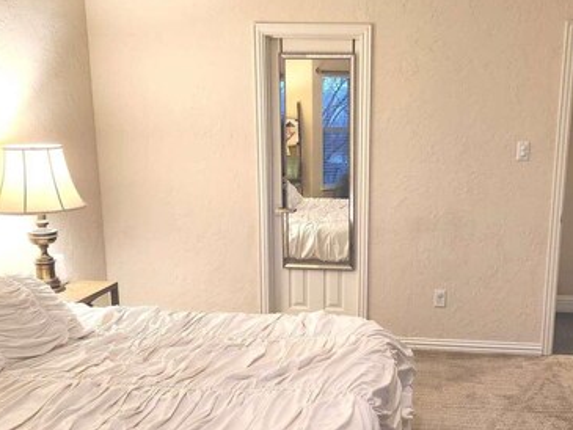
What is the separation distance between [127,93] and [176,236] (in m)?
0.97

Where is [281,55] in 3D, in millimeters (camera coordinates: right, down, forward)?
(-17, -1005, 4033)

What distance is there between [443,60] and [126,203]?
7.52ft

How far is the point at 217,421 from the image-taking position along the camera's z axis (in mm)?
1877

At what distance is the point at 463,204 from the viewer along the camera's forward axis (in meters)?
3.83

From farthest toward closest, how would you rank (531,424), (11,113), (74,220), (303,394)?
(74,220) > (11,113) > (531,424) > (303,394)

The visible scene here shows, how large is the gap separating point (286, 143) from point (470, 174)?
1.21 meters

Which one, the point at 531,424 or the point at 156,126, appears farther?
the point at 156,126

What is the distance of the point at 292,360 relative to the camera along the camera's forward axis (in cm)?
230

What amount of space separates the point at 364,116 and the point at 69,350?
2.23 m

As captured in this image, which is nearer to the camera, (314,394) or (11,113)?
(314,394)

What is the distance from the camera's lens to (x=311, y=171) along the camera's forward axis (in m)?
4.11

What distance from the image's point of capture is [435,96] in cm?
378

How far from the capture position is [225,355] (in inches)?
94.1

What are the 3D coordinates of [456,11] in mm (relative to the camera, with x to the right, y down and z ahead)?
(1018, -1215, 3684)

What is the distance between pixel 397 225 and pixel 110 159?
196 centimetres

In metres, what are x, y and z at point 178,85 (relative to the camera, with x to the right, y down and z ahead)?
(-0.68, -0.82, 4.16)

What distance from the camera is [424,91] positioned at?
3791 mm

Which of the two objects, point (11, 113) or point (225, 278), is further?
point (225, 278)

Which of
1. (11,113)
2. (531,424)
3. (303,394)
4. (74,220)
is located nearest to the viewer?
(303,394)

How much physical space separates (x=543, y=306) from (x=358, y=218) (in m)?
1.33

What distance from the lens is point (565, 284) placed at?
475 cm

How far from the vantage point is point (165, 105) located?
4206 mm
